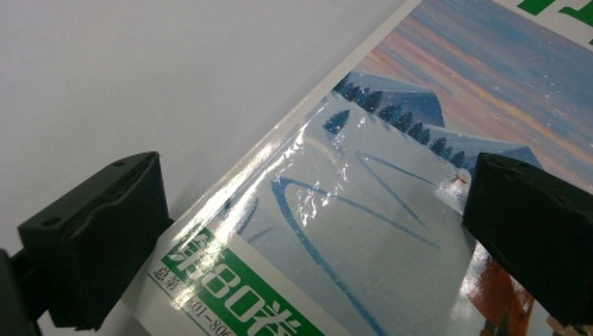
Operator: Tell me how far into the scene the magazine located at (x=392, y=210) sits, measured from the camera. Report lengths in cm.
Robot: 10 cm
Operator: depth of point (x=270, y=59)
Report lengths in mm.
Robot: 134 mm
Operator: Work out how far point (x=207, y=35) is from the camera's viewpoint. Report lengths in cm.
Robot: 14 cm
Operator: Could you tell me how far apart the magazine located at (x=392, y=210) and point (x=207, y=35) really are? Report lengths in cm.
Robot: 11 cm
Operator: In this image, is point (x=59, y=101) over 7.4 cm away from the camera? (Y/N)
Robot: Y
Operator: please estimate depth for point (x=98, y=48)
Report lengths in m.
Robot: 0.13 m
